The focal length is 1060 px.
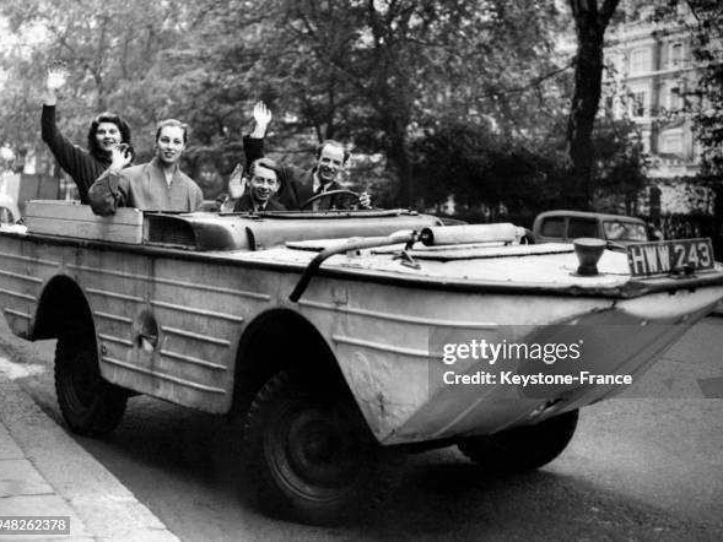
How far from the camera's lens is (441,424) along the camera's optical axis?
419 centimetres

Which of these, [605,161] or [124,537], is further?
[605,161]

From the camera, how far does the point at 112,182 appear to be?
5.77 metres

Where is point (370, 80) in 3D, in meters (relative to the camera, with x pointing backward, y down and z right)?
(-22.16, -3.99, 0.18)

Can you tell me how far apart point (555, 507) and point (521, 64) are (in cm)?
2007

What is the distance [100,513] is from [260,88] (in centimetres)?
1976

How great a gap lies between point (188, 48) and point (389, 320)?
23314mm

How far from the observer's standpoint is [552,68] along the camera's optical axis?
26143mm

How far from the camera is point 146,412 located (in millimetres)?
7093

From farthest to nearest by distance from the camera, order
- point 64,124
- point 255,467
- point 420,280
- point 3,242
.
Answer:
point 64,124, point 3,242, point 255,467, point 420,280

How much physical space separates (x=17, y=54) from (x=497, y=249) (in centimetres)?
3377

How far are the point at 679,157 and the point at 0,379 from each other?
32.9 metres

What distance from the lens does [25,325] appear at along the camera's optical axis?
670cm

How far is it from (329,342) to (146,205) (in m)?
2.23

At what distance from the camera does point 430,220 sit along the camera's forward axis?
6059 millimetres

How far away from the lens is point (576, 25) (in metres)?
20.9

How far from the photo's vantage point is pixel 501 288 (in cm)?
387

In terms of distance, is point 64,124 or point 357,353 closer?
point 357,353

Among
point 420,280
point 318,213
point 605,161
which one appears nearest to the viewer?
point 420,280

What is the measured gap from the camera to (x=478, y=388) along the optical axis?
4.04m

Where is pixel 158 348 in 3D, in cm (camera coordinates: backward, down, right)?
(-535, 39, -102)

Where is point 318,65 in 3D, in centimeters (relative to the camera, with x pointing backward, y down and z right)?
(-2273, -441, -92)

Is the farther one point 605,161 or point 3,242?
point 605,161
